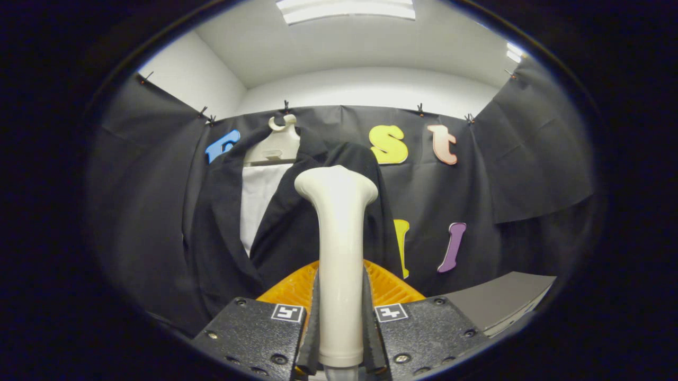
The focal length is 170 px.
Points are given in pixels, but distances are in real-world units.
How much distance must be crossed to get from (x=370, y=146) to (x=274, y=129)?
21.38 inches

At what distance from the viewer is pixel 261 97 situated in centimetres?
139.0

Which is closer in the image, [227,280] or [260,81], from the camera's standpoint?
[227,280]

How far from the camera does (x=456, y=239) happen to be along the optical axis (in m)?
0.681

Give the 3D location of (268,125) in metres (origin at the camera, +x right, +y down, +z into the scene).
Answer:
(-0.177, -0.183, 0.341)

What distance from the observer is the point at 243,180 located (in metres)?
0.280

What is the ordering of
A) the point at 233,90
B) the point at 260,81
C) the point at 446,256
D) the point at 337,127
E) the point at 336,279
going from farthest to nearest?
the point at 260,81
the point at 233,90
the point at 337,127
the point at 446,256
the point at 336,279

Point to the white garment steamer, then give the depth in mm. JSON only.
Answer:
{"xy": [339, 248], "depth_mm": 115}

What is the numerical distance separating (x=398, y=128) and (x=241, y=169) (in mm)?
800

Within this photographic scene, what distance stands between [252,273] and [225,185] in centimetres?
18.2

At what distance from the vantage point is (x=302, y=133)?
1.050 ft

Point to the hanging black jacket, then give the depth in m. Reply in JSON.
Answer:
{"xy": [296, 227], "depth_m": 0.243}

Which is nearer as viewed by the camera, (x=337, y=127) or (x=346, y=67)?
(x=337, y=127)

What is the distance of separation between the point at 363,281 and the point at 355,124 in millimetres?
885

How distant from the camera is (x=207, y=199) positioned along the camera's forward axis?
0.797 ft

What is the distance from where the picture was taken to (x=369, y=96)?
3.867 ft

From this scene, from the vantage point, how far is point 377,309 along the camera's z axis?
6.3cm

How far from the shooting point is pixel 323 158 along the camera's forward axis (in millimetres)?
288

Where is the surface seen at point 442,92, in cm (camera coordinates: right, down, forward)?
(84.9, -99.2, 102.0)

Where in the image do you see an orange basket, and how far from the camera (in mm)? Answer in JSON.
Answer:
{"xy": [386, 286], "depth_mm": 92}
